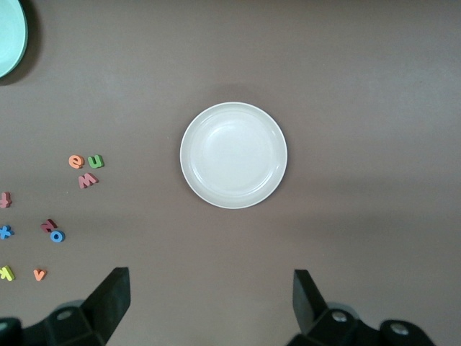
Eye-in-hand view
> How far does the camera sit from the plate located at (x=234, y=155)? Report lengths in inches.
21.1 in
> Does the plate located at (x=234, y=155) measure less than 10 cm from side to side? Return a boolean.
False
